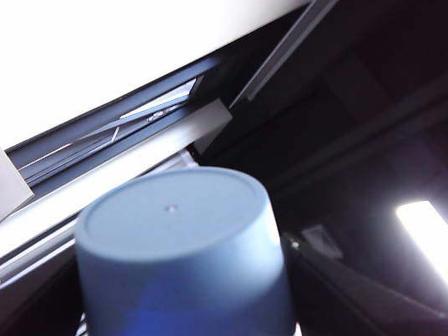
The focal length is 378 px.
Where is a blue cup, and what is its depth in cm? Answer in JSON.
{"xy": [177, 254], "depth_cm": 9.0}
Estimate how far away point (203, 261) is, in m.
0.090
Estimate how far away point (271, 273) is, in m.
0.100
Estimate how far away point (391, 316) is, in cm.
7.9
